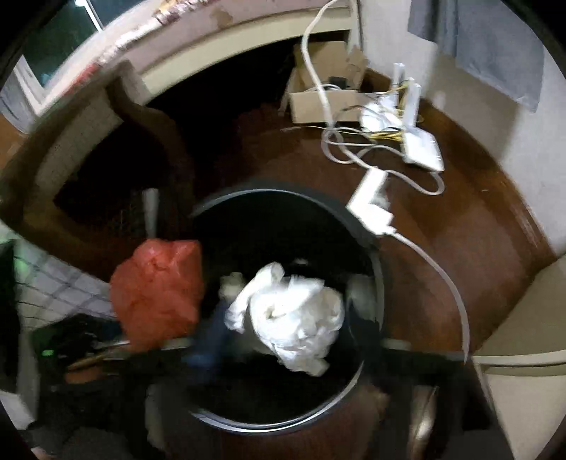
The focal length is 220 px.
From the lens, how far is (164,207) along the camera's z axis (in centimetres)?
47.7

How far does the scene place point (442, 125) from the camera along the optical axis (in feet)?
1.494

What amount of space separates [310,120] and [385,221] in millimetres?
397

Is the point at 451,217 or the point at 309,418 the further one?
the point at 451,217

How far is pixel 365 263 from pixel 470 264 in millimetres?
375

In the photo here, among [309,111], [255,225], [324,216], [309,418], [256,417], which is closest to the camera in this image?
[309,418]

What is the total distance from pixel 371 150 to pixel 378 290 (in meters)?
0.484

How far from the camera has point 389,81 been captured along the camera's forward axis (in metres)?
0.552

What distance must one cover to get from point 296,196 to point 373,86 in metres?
0.786

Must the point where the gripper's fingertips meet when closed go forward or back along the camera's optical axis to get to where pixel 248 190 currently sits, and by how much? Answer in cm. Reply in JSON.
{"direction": "forward", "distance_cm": 9.0}

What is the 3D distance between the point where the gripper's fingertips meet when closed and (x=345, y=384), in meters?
0.083

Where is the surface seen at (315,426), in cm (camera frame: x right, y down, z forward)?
(5.6, 33.7, 29.3)

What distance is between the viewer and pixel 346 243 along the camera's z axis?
201 mm

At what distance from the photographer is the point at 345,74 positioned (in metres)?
0.604

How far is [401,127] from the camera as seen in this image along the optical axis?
1.550ft

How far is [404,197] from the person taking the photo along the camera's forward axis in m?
0.435

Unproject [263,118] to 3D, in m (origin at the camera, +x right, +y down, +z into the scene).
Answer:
(-0.077, -0.445, 0.676)

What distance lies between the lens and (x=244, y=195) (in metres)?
0.222

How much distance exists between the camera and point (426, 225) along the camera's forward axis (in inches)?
15.69

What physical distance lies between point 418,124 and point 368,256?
643mm

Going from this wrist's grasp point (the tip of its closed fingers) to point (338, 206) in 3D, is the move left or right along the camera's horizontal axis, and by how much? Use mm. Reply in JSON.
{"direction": "right", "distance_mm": 47}

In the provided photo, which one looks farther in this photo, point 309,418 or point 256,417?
point 256,417

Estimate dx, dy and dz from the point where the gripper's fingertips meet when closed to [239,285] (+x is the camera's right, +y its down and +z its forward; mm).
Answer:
(-69, 25, 188)

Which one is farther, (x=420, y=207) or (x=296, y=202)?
(x=420, y=207)

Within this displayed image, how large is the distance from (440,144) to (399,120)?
149 millimetres

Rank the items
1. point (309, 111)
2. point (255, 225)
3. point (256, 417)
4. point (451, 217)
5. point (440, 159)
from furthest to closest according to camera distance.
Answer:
point (309, 111), point (440, 159), point (451, 217), point (255, 225), point (256, 417)

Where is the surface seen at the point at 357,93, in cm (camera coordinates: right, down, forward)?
(20.7, -43.0, 48.6)
